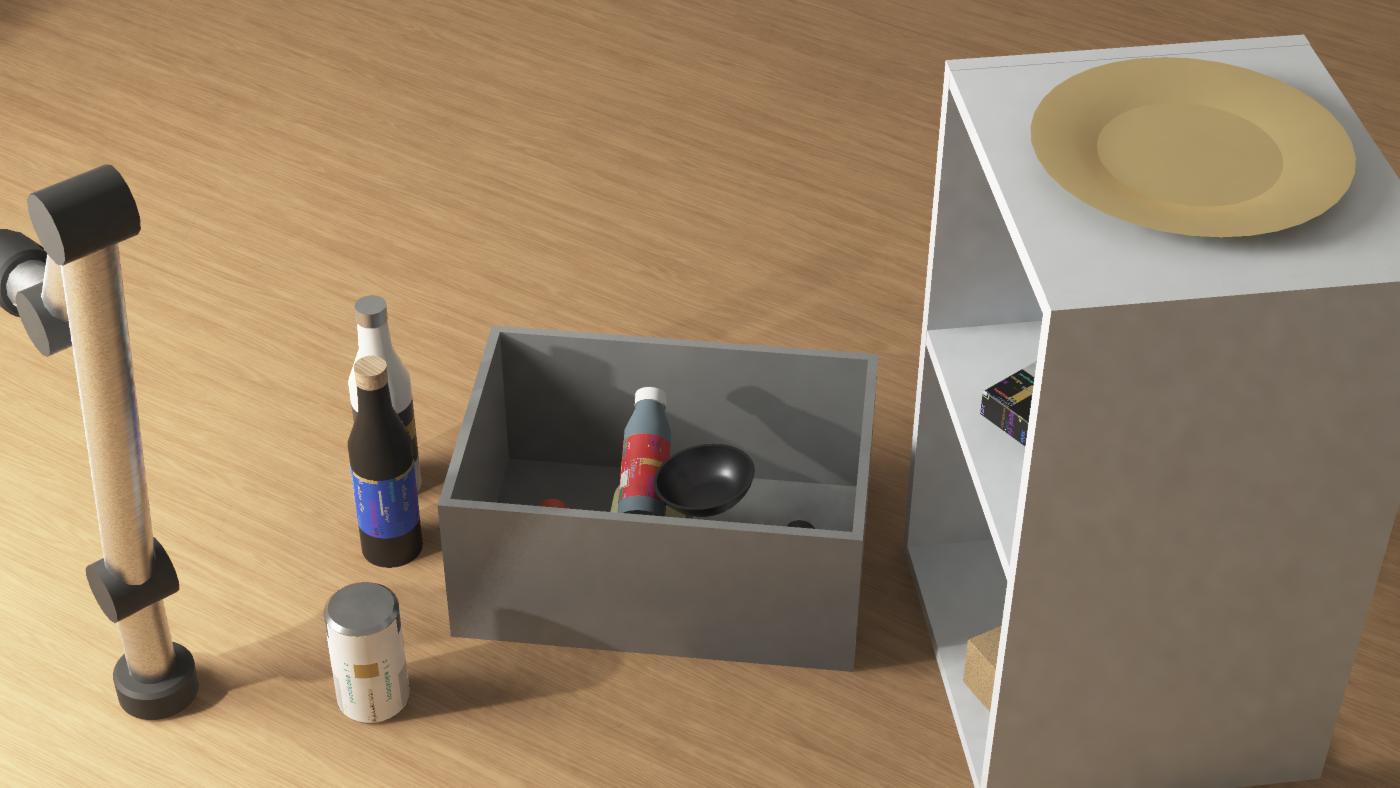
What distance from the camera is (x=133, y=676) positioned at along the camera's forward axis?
6.467ft

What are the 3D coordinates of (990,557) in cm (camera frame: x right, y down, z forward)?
(28.2, 15.9, 212.5)

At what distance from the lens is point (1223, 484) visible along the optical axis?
1679 mm

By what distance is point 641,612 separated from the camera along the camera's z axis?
2.01 m

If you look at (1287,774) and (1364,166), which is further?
(1287,774)

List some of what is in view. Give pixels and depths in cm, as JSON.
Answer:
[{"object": "plate", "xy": [1193, 147], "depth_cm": 169.3}, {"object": "can", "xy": [367, 652], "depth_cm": 191.7}]

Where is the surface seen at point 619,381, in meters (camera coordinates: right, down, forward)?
(-0.080, -0.012, 2.166)

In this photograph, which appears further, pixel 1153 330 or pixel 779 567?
pixel 779 567

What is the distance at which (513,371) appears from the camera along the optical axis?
7.131 ft

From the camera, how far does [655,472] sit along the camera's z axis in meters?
2.04

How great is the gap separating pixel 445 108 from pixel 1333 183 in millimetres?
1385

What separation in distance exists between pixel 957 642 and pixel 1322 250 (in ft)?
1.95

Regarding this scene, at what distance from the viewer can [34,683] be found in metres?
2.02

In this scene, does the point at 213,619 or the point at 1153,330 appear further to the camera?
the point at 213,619

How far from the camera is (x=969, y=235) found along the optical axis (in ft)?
6.22

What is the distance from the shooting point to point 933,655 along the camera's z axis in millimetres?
2047

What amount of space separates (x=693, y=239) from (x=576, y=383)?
0.42 metres

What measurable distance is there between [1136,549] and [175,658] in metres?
0.87
